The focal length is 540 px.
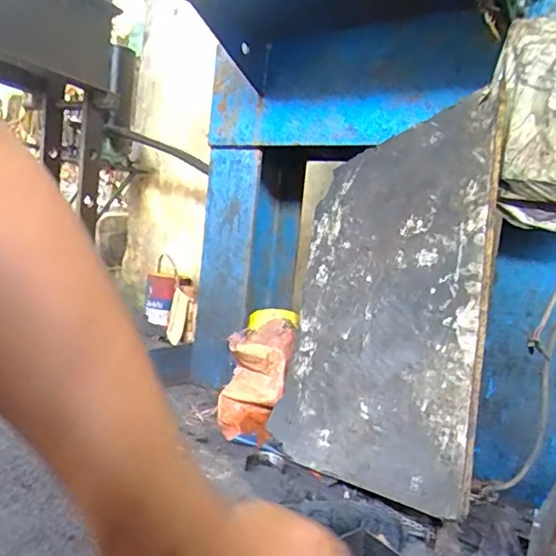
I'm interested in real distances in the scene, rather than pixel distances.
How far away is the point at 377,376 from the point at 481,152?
40.6 cm

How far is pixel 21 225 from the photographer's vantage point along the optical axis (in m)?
0.242

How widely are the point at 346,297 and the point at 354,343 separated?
0.332ft

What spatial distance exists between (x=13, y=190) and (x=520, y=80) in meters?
0.884

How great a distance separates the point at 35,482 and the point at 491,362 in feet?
2.658

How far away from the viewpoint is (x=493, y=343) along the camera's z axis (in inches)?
39.76

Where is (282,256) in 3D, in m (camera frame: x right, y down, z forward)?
(0.013, -0.059, 1.449)

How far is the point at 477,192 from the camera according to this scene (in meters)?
0.853

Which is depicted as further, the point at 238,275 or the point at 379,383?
the point at 238,275

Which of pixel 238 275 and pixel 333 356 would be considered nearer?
pixel 333 356

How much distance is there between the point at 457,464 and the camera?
75.7 centimetres

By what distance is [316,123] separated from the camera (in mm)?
1162

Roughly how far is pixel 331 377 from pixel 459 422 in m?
0.314

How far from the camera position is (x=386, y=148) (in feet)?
3.535

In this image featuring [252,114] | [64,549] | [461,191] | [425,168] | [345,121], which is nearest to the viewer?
[64,549]

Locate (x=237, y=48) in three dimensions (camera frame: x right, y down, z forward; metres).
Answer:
(-0.086, -0.480, 1.134)

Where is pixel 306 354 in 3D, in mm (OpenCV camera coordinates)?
(60, 162, 1140)

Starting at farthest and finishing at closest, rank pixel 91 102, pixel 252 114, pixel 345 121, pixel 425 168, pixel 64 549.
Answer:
pixel 91 102, pixel 252 114, pixel 345 121, pixel 425 168, pixel 64 549

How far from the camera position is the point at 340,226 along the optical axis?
3.730 ft

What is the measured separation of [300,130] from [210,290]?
0.460m

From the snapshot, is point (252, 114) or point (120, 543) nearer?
point (120, 543)

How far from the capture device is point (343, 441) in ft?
3.161

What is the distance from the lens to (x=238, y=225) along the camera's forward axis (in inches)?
52.46
